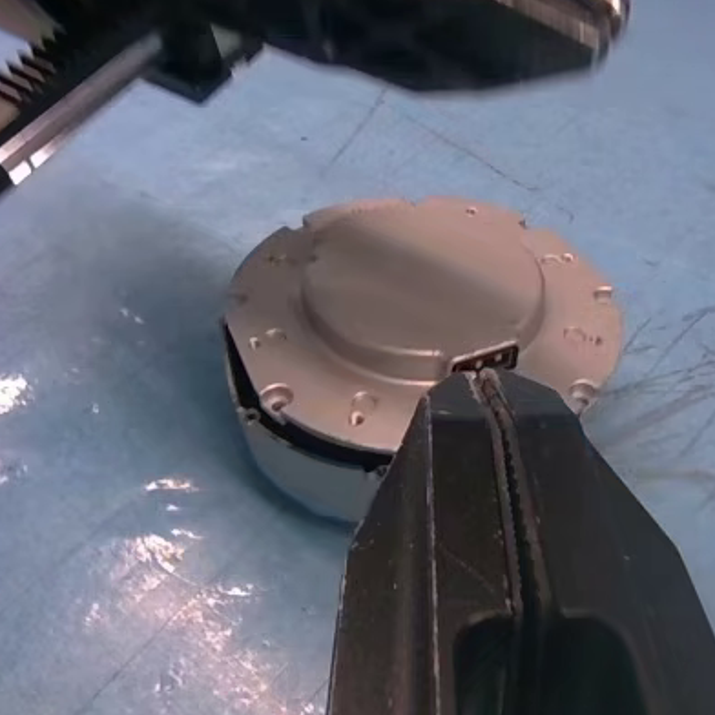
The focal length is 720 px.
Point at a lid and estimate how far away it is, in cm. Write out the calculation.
Position in the image: (413, 305)
Endpoints: (239, 355), (605, 278)
Apparent size = √((605 - 239)² + (355 - 278)²) = 374 px
Real size ≈ 9.4 cm
Distance from the camera = focal length × real size / apparent size = 720 × 9.4 / 374 = 18.1 cm
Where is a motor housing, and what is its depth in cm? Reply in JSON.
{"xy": [298, 466], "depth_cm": 16.1}
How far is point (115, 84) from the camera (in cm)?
12.1
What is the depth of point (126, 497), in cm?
19.6
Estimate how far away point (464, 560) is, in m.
0.06
